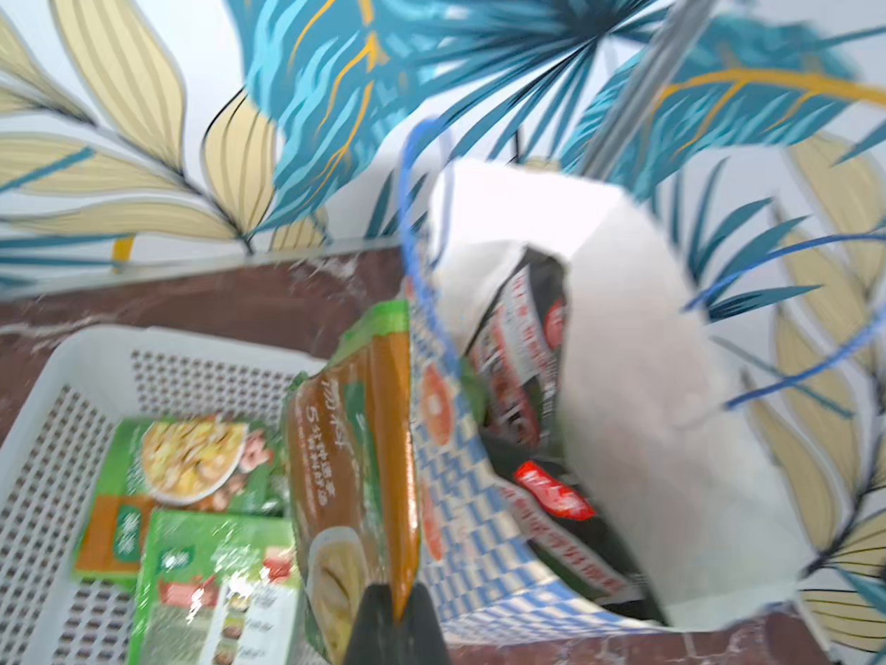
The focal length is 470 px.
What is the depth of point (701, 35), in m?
0.588
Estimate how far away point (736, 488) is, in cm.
29.2
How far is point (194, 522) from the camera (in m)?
0.393
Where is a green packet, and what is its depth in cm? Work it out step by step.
Pixel: (219, 580)
Edges: (134, 620), (290, 644)
Size in the image = sqrt((290 - 134)^2 + (644 - 620)^2) = 158 px
Actual size: about 12.6 cm
Depth = focal length * actual size / size in the image = 470 * 12.6 / 158 = 37.5 cm
